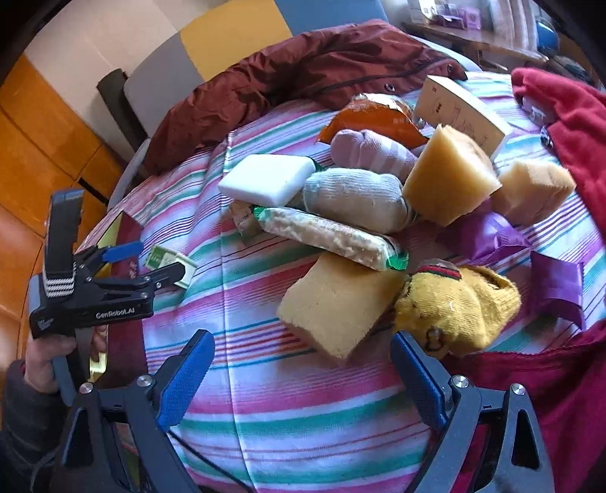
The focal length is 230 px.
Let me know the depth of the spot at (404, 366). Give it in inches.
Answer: Its depth is about 3.7 inches.
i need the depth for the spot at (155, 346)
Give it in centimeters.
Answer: 21.2 centimeters or so.
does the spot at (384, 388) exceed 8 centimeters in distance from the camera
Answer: yes
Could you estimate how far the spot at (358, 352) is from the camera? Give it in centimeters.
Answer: 14.5 centimeters.
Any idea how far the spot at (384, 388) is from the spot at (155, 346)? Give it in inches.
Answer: Best guess: 9.2 inches.
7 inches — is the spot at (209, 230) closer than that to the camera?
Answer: no
